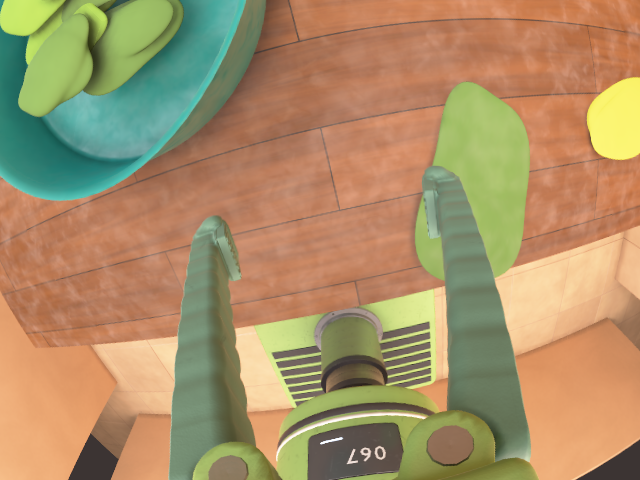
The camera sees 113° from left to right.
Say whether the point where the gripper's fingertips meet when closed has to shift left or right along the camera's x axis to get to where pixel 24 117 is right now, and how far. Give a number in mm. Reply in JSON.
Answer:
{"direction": "left", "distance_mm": 545}

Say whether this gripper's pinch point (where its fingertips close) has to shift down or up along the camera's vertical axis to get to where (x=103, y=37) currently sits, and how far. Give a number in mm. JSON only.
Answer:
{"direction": "up", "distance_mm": 256}

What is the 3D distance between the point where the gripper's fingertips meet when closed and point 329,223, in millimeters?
310

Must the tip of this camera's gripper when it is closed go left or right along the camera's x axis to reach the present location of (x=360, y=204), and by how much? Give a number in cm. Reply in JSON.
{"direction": "right", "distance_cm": 6.2}

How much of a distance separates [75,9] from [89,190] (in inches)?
10.47

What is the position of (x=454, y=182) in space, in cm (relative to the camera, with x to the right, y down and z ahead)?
(8.6, -3.7, 19.3)

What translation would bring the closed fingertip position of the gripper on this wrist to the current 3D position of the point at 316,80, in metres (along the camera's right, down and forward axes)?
(-0.010, -0.222, 0.214)

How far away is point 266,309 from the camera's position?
615mm

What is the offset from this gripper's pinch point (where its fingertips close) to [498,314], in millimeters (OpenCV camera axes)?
(47, 40, -150)

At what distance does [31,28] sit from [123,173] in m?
0.307

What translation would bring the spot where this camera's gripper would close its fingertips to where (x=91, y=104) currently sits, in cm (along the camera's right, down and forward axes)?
(-40.9, -22.1, 20.3)

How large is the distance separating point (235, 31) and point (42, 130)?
46.0cm

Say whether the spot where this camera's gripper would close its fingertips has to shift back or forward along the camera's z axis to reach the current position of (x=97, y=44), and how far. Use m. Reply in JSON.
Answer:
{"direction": "forward", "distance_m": 0.079}

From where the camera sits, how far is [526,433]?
0.158ft

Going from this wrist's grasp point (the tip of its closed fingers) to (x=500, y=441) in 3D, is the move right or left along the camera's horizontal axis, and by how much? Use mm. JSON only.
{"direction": "right", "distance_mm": 32}

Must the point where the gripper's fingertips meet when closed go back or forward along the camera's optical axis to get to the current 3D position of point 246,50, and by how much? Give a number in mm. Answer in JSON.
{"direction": "forward", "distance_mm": 132}

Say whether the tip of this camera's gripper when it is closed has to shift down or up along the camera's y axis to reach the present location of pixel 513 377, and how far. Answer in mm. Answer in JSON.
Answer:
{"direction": "down", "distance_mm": 50}

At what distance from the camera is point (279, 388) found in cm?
172.9

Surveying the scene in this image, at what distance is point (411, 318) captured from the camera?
2.899 feet

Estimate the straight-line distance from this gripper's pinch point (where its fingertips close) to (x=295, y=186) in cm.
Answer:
29.4
